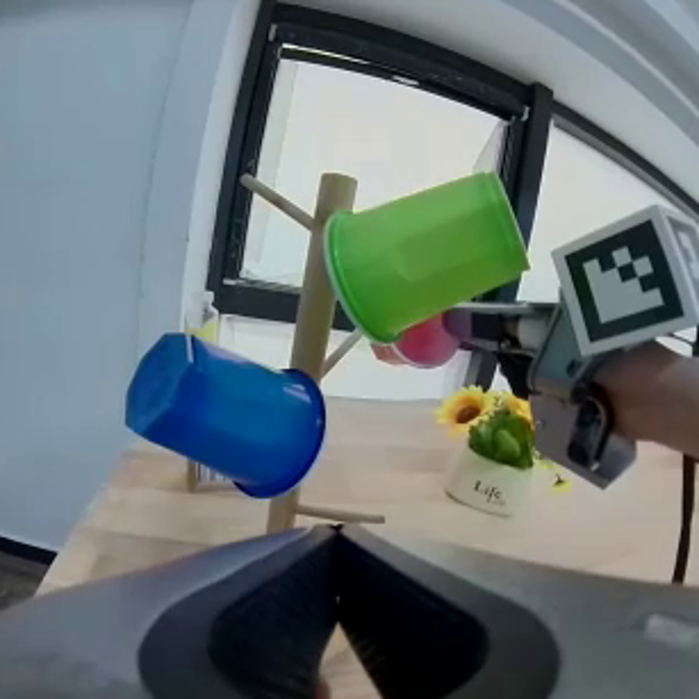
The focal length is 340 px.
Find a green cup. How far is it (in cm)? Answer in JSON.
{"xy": [420, 253], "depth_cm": 13.6}
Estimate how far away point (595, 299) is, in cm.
15.4
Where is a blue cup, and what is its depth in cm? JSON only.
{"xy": [249, 420], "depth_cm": 14.1}
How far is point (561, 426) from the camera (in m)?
0.199
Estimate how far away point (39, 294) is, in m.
0.632
